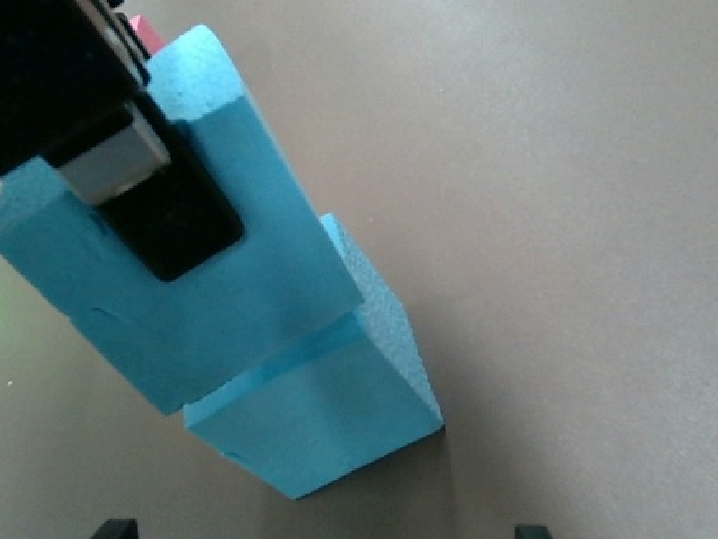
Is point x=167, y=511 farther from the camera than point x=122, y=91? Yes or no?
Yes

How far away from the viewer does point x=137, y=343 sit, in cm? Tell me briefly.
I'd estimate 16 cm.

Let me know the depth of point x=252, y=300. Answer in cm. Tell me briefly.
Approximately 16 cm.

Which of point x=470, y=290 and point x=261, y=427 is at the greater distance from the camera? Tell me briefly.
My answer is point x=470, y=290.

Tell me the distance from the viewpoint to point x=280, y=343. Answer in cm. Tell me briefly.
Maybe 17 cm.

What is the Euclidean distance between point x=261, y=427 and point x=280, y=343, in cm? Tell me briefly.
I get 4 cm.

